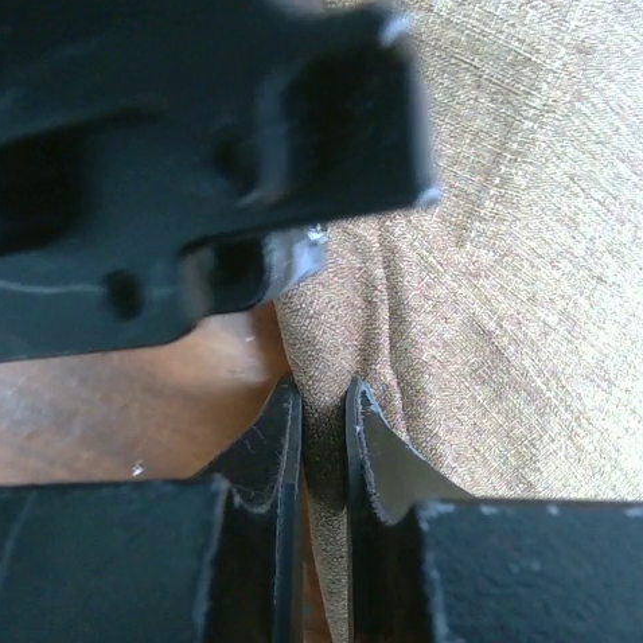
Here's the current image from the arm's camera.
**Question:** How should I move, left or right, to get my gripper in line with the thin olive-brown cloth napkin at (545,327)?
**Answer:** right

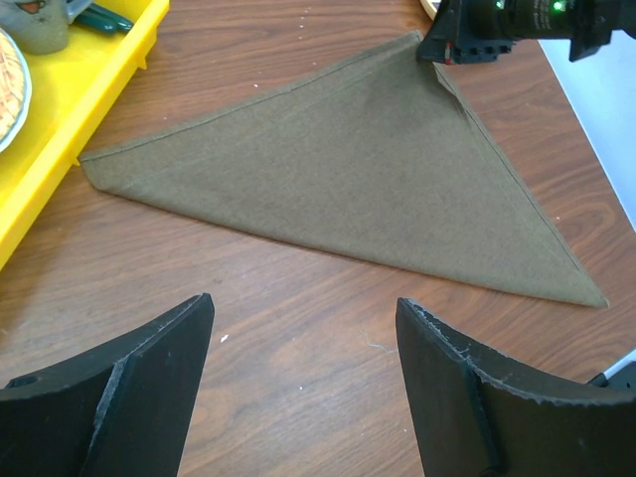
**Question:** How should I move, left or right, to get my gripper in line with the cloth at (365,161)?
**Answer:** right

